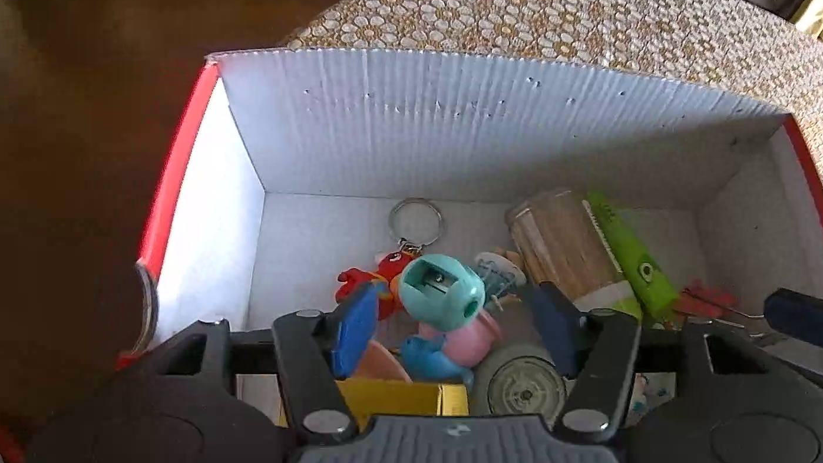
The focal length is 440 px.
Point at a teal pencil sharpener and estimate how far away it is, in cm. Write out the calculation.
Position in the image: (439, 289)
Edge pixels: (402, 272), (479, 310)
Size in pixels = √((479 − 402)² + (310 − 272)²) = 86 px
Real size ≈ 3.6 cm
Depth = focal length × real size ÷ size in pixels = 440 × 3.6 ÷ 86 = 18.4 cm
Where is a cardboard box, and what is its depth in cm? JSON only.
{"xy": [296, 151], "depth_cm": 20.7}
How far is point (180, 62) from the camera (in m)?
0.981
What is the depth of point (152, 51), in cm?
98.7
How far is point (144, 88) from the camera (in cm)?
92.9
